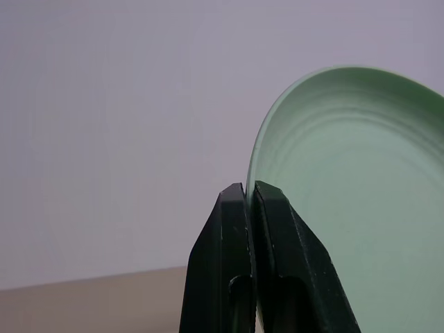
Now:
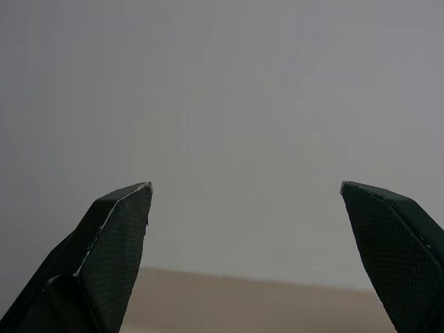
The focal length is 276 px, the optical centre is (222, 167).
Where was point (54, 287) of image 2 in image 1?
on the gripper
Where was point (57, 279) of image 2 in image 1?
on the gripper
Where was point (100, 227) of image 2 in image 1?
on the gripper
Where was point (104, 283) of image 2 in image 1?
on the gripper
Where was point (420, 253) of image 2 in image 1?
on the gripper
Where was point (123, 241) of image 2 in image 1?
on the gripper
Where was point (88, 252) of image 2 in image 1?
on the gripper
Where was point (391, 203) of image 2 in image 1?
on the gripper
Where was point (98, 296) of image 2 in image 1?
on the gripper
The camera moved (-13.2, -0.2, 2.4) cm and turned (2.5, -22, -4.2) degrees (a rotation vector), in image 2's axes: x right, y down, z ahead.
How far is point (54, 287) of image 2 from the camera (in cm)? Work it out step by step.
Match in image 1: it moves with the camera, so can't triangulate
Estimated depth ~ 5.5 cm
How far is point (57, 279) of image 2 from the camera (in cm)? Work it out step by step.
Match in image 1: it moves with the camera, so can't triangulate
Estimated depth ~ 5.5 cm
